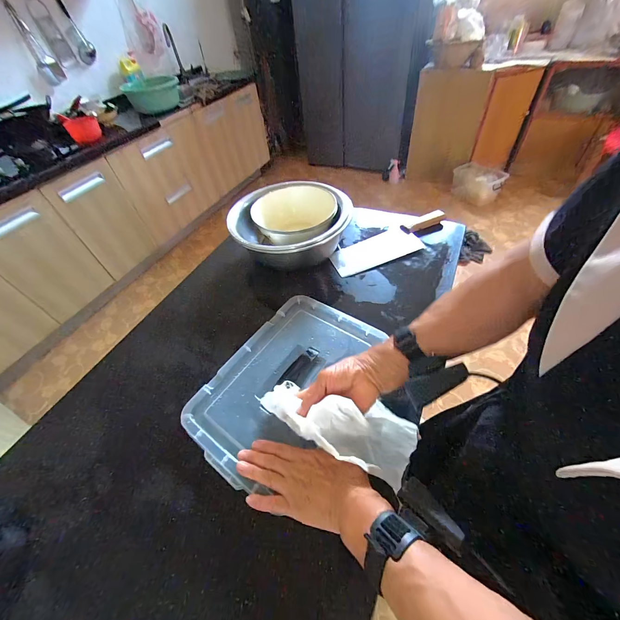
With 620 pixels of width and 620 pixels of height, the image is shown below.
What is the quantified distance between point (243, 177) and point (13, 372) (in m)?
1.963

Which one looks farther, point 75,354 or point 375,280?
point 75,354

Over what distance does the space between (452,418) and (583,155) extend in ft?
8.168

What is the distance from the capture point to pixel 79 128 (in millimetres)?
1440

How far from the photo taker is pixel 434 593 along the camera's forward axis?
224 millimetres

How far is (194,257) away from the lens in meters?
2.085

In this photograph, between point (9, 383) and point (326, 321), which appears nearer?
point (326, 321)

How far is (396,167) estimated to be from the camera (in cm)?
235.3

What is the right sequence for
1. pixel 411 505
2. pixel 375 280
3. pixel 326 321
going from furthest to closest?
pixel 375 280, pixel 326 321, pixel 411 505

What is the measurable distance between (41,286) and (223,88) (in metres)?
1.587

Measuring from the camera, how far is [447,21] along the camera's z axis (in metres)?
1.615

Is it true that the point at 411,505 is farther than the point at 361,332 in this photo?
No

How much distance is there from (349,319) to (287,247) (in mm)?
190

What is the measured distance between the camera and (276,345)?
1.719 feet

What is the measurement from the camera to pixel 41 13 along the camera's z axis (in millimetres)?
1333

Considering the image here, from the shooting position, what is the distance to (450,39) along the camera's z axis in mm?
1746

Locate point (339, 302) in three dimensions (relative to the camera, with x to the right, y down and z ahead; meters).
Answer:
(0.061, -0.016, 0.596)

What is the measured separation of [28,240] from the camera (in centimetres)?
135.5

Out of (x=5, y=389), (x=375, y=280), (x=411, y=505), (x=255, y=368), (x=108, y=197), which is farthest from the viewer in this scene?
(x=108, y=197)

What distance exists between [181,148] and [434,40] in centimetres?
167.3

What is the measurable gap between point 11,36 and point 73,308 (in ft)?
4.198

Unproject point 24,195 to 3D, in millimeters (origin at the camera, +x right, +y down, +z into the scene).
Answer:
(-1262, -507, 1260)

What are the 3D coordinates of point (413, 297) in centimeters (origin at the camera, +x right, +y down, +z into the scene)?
(21.3, -2.6, 59.0)
